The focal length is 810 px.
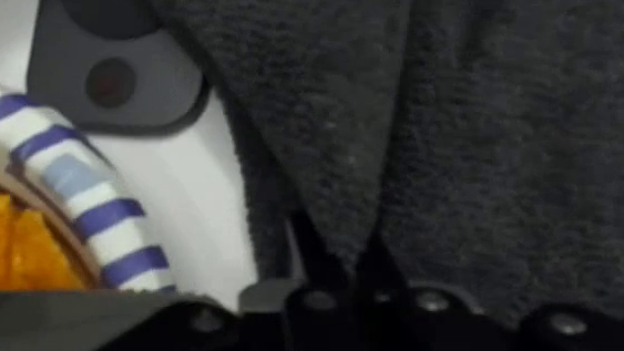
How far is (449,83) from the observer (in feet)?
0.57

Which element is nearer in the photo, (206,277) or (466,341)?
(466,341)

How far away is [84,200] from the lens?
152 millimetres

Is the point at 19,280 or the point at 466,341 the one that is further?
the point at 19,280

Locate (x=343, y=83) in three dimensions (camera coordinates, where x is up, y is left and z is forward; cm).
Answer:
(1.8, -0.6, 16.1)

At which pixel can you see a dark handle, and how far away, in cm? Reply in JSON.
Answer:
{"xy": [137, 79], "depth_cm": 18.9}

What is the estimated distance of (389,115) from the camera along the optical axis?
16.3 centimetres

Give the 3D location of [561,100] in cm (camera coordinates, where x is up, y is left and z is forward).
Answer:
(1.5, -5.0, 17.6)

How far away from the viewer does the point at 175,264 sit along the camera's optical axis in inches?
7.32

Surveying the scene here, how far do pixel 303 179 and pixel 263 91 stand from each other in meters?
0.02

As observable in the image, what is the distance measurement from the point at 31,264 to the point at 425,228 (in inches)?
3.25

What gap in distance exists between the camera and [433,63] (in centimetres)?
17.6

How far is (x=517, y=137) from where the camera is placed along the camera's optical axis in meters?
0.17

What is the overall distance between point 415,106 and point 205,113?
1.94 inches

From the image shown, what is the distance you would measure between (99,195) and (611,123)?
103 mm

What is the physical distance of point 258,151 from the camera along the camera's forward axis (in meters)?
0.17

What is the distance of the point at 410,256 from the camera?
170mm

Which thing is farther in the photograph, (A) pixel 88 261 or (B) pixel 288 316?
(A) pixel 88 261
